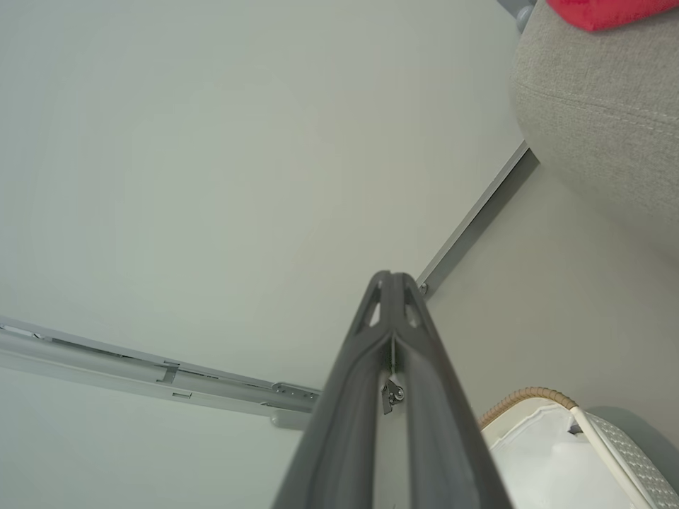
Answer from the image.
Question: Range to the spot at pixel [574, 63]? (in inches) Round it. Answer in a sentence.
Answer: From the lens, the spot at pixel [574, 63] is about 9 inches away.

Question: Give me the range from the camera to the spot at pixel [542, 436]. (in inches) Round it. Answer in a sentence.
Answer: Looking through the camera, the spot at pixel [542, 436] is about 15 inches away.

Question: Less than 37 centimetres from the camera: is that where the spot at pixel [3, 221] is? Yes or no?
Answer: no

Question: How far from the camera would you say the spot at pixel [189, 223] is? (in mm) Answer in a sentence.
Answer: From the lens, the spot at pixel [189, 223] is about 681 millimetres away.

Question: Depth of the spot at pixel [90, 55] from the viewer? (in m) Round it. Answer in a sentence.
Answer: The spot at pixel [90, 55] sits 0.52 metres from the camera.

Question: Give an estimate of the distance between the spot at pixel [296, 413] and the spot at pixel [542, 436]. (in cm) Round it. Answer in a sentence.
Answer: The actual distance between the spot at pixel [296, 413] and the spot at pixel [542, 436] is close to 59 centimetres.

